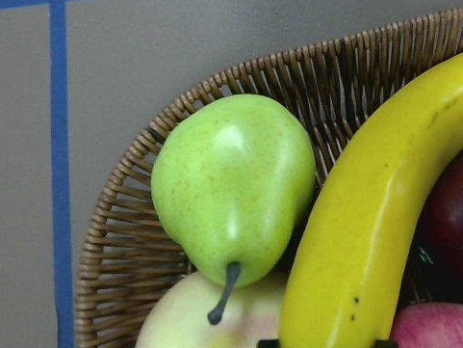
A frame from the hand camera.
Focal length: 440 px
1. I want a half-size crop that excludes the part of the wicker basket @ column 331, row 83. Which half do I discard, right or left?
right
2. For the slowest grab of the wicker basket @ column 331, row 83, should the gripper parked at the right or left edge of the picture be used?
left
